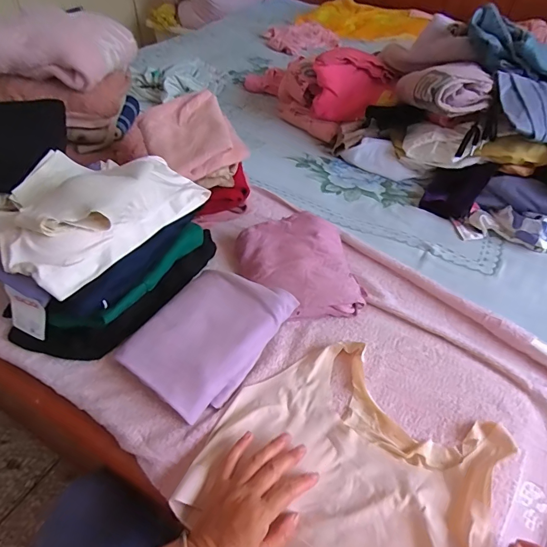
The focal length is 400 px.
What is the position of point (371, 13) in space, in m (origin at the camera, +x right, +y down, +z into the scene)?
(0.498, -1.324, 2.015)

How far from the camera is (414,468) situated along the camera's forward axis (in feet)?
1.480

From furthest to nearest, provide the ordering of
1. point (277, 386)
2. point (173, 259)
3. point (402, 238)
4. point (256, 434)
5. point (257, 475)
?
point (402, 238)
point (173, 259)
point (277, 386)
point (256, 434)
point (257, 475)

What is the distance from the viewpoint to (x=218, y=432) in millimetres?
479

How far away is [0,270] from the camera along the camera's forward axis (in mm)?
524

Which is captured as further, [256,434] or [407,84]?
[407,84]

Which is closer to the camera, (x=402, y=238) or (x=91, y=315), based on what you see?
(x=91, y=315)

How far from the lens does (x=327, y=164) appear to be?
100.2cm

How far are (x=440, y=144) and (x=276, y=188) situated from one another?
15.18 inches

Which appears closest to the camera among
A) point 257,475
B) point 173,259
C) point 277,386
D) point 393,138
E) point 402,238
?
point 257,475

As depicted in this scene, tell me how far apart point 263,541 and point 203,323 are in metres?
0.267

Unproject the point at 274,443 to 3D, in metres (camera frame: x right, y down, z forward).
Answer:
(0.001, 0.192, 0.448)

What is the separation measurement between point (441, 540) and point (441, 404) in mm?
159

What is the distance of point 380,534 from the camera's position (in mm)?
407

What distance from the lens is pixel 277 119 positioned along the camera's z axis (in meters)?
1.174

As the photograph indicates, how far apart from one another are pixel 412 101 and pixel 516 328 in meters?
0.572

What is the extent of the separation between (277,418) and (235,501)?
112mm

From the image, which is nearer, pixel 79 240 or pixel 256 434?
pixel 256 434

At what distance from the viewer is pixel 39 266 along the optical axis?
0.499 metres

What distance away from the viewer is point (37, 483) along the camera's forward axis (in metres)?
0.946

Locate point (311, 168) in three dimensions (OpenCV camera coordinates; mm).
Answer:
(95, -260, 982)

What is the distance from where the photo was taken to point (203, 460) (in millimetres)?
455

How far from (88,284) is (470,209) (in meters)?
0.732
